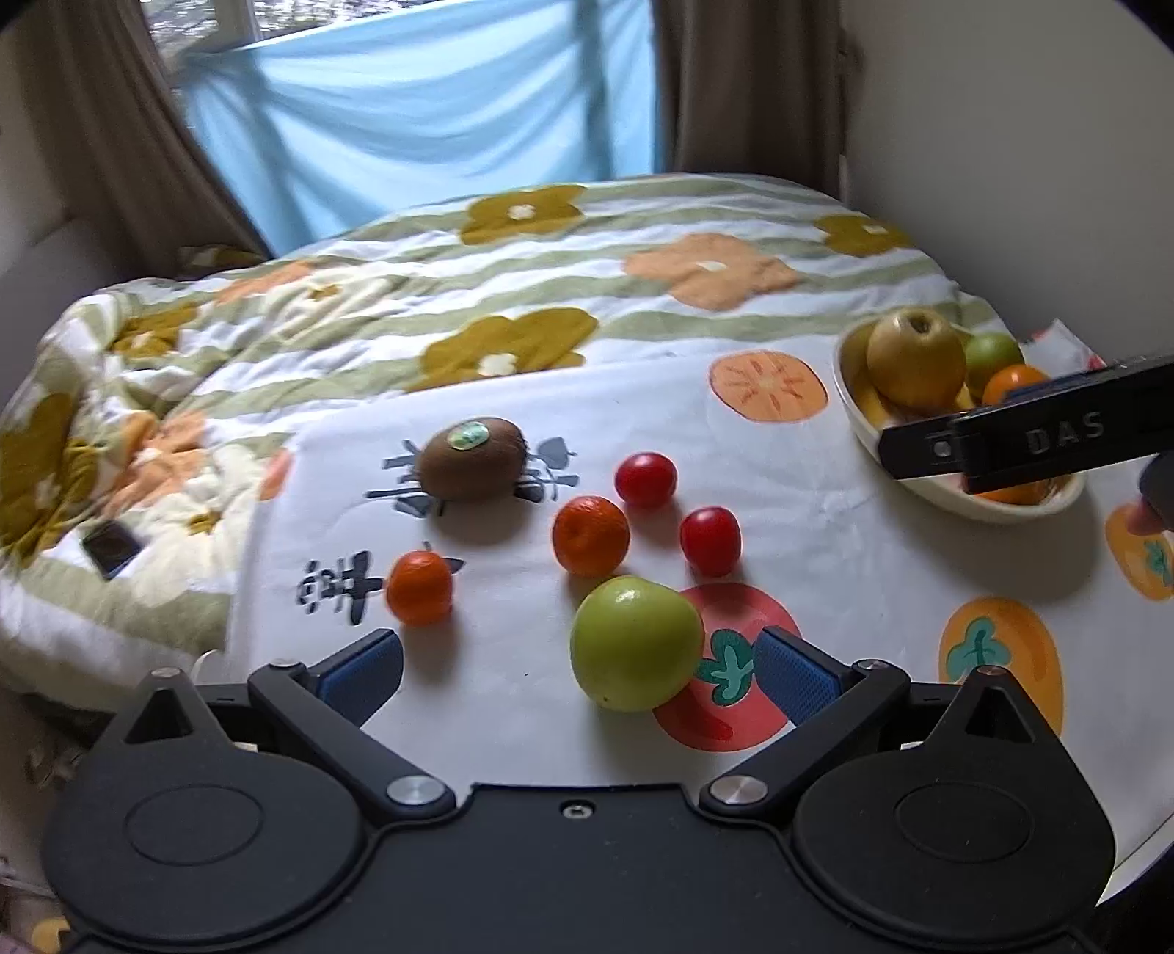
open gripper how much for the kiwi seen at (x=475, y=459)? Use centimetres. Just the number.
4.5

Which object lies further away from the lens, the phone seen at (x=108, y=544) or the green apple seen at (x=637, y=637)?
phone

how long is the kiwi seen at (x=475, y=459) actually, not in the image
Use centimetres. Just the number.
6.4

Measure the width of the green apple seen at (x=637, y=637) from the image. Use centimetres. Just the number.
5.2

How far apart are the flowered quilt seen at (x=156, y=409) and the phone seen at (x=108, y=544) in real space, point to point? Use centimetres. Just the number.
31.2

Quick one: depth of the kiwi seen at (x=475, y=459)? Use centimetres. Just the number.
29.6

